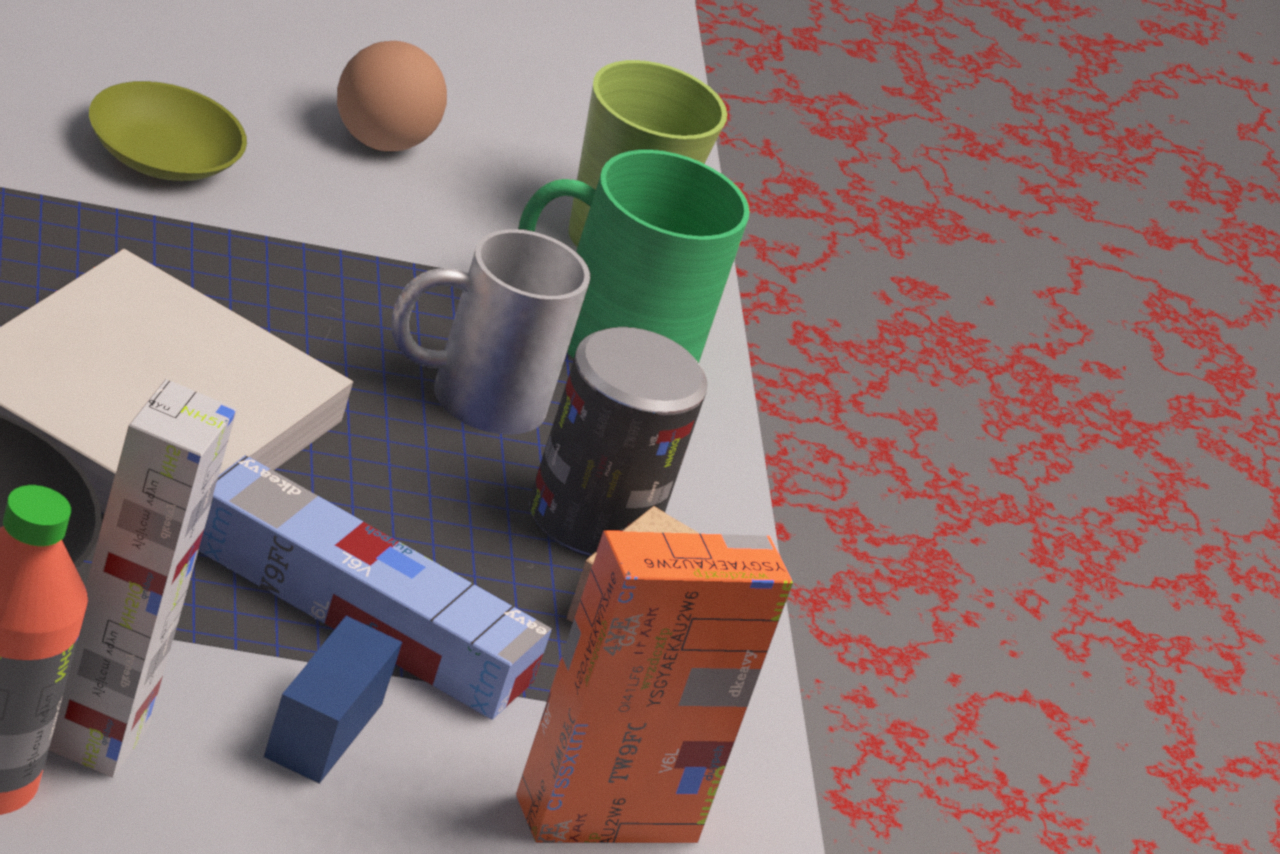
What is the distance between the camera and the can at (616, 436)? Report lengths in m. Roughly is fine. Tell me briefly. The can at (616, 436) sits about 2.7m away.
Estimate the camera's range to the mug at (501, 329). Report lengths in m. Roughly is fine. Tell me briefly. 2.8m or so.
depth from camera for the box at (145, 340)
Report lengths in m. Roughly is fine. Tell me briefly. About 2.7m from the camera.
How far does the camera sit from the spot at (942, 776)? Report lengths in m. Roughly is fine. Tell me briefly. 3.9m or so.
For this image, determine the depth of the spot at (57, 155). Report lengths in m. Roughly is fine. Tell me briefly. Its depth is about 2.9m.
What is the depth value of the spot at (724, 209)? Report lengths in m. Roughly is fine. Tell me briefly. That's 2.9m.
